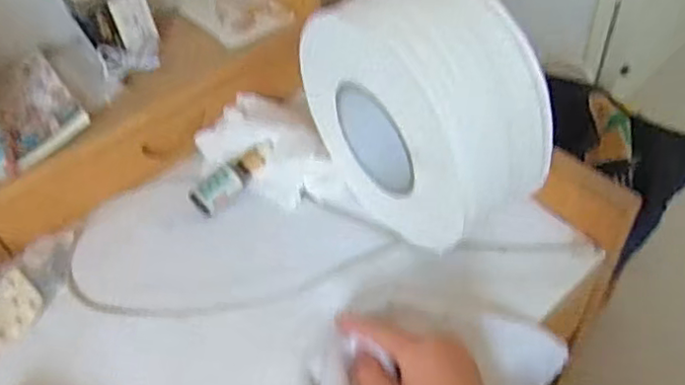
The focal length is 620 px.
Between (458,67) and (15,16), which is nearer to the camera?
(458,67)

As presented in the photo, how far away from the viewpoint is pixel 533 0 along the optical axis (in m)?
1.441

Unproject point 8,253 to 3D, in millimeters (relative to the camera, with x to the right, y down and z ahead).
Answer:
(-308, 57, 584)

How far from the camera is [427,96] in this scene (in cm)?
42.0

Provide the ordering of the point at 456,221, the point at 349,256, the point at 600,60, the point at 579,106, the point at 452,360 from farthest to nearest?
the point at 600,60 > the point at 579,106 > the point at 349,256 > the point at 456,221 > the point at 452,360

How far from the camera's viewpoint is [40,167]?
1.874 feet

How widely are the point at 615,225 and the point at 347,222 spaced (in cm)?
23.7

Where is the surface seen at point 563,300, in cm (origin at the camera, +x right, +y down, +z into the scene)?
(18.7, 9.2, 52.0)

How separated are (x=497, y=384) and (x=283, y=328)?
0.173 meters

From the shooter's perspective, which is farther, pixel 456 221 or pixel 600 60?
pixel 600 60

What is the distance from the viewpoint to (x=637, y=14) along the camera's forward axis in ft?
4.716

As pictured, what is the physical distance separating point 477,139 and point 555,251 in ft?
0.543

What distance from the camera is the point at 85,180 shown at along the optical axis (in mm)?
612

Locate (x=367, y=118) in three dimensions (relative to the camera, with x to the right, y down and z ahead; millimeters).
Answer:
(21, -59, 505)

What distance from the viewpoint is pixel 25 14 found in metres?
0.625

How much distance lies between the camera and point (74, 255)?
0.582 meters

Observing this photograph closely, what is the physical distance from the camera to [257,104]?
2.196ft

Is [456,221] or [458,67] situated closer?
[458,67]

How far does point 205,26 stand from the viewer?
0.693 m

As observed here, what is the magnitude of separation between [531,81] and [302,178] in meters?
0.248

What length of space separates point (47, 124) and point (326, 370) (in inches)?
13.54

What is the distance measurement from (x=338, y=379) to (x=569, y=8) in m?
1.234

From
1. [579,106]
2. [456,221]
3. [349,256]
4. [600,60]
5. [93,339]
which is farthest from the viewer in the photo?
[600,60]
